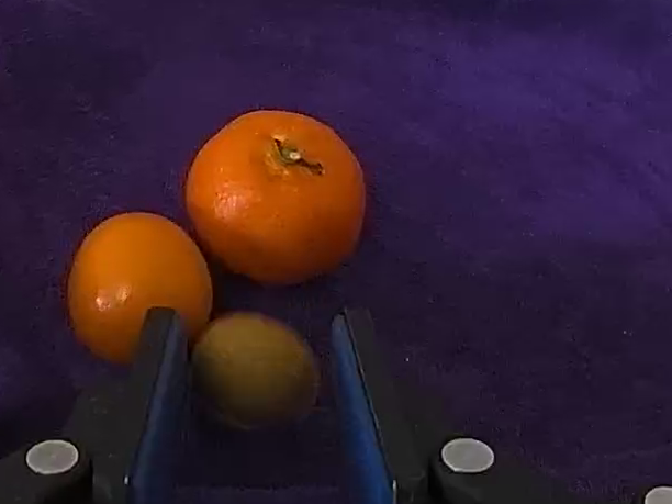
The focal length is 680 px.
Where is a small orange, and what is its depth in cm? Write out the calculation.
Position in the image: (136, 265)
Edges: (69, 310), (201, 256)
Apparent span = √((201 - 69)² + (310 - 256)²) = 143 px
Actual span ≈ 3.0 cm
Distance from the camera = focal length · actual span / apparent span = 680 · 3.0 / 143 = 14.3 cm
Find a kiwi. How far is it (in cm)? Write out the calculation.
Position in the image: (253, 364)
Edges: (246, 313), (263, 426)
Apparent span = √((263 - 246)² + (426 - 313)²) = 114 px
Actual span ≈ 2.3 cm
Distance from the camera = focal length · actual span / apparent span = 680 · 2.3 / 114 = 13.7 cm
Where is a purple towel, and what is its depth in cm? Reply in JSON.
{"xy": [570, 145], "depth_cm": 22.6}
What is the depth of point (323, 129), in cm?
16.0
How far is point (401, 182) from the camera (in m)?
0.199
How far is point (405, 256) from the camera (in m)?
0.179
